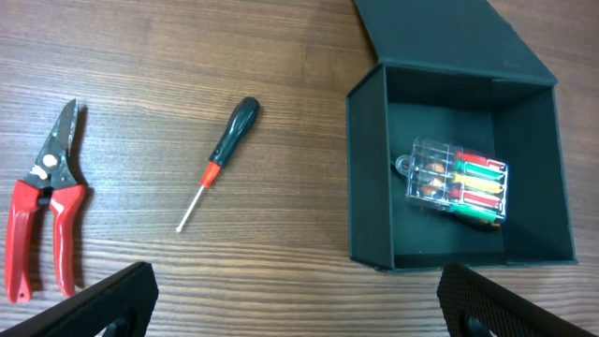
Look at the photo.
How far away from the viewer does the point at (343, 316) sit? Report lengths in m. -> 0.306 metres
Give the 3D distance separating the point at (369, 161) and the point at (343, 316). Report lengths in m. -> 0.160 metres
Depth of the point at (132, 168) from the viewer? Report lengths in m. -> 0.282 metres
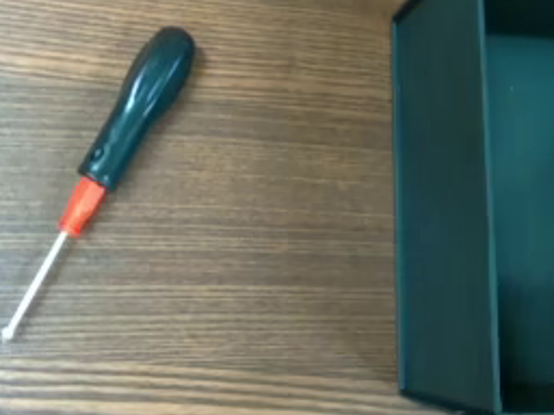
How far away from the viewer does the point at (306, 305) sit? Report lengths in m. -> 0.313 metres
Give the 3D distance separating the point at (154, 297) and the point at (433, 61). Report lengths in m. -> 0.155 metres
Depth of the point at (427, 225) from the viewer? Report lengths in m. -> 0.299 metres
